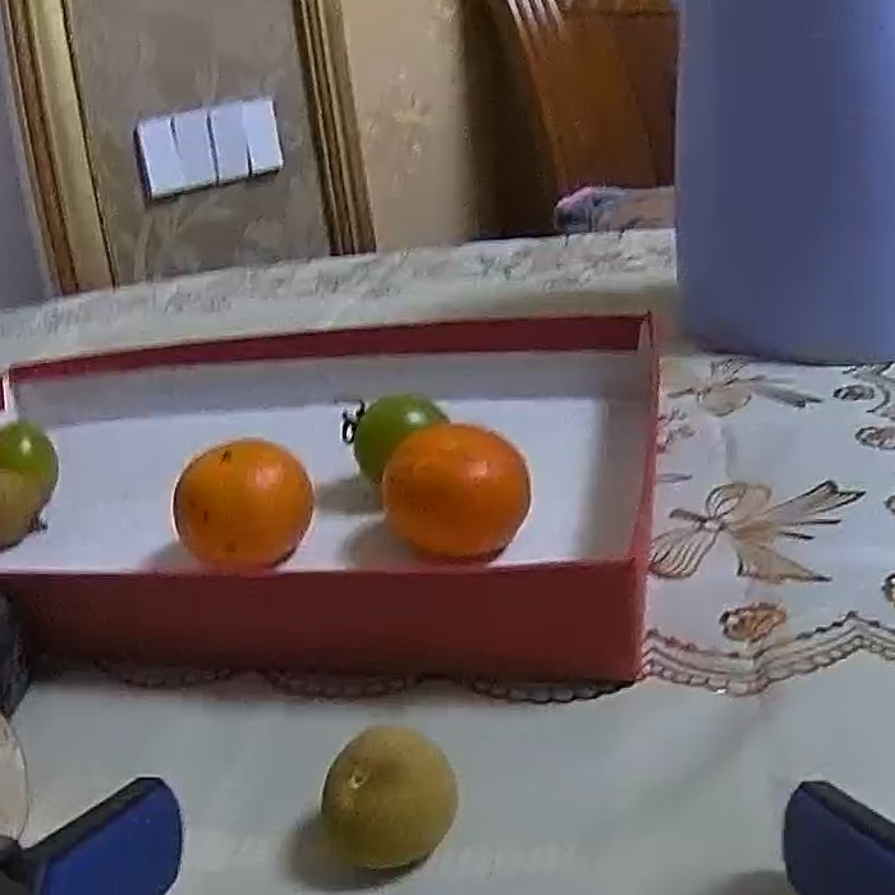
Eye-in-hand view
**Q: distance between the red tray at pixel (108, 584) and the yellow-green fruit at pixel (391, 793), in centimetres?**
10.5 centimetres

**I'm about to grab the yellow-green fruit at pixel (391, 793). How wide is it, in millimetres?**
26 millimetres

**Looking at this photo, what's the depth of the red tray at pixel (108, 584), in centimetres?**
23.3 centimetres

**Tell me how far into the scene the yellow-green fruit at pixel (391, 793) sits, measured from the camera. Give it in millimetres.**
175 millimetres

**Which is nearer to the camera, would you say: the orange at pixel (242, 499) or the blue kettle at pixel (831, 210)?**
the orange

